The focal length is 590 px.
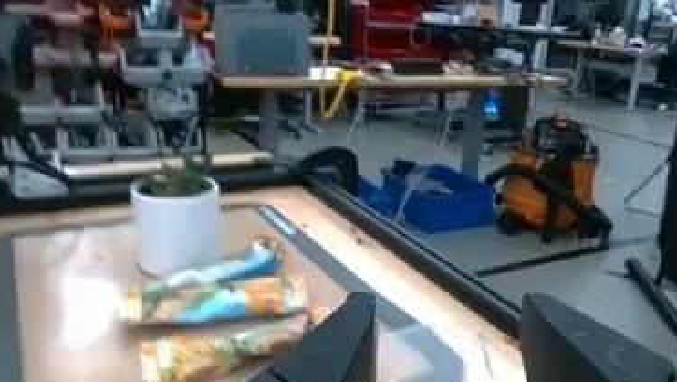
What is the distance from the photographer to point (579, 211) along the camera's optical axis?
2733 millimetres

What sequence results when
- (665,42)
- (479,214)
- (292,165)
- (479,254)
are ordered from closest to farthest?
(292,165) → (479,254) → (479,214) → (665,42)

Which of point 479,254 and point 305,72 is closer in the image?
point 305,72

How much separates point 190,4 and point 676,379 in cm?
232.7

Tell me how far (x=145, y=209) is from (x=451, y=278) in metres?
0.27

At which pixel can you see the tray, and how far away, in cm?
[28,275], 53.4 cm

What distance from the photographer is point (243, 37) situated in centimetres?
228.5

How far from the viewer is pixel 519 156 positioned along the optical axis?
2882 millimetres

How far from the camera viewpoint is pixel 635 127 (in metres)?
5.17

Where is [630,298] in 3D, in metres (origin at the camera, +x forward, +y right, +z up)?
(2.272, 1.177, -0.434)

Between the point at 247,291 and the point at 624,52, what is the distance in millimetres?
6251

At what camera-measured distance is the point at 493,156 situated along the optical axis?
3.79 meters

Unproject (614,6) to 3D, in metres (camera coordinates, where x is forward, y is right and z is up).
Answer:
(5.850, 2.800, 1.870)

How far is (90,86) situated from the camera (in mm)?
2222

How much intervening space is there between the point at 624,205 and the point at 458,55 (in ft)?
4.57

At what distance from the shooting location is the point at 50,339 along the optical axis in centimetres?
43.8

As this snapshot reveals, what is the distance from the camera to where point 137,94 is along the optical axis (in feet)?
7.70

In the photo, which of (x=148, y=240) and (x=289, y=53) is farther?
(x=289, y=53)
